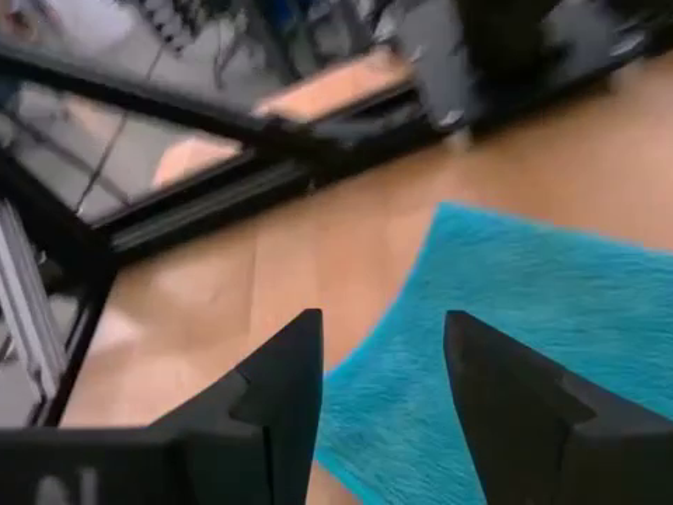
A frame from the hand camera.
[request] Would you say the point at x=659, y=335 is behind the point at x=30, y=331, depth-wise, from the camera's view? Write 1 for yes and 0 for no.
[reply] 0
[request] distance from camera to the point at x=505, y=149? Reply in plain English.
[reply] Approximately 28.8 cm.
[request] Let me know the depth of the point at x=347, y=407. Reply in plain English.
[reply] It's about 21.6 cm away.
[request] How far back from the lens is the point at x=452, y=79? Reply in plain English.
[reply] Somewhere near 32.1 cm.
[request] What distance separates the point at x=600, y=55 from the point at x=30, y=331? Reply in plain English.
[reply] Estimated: 41.9 cm.
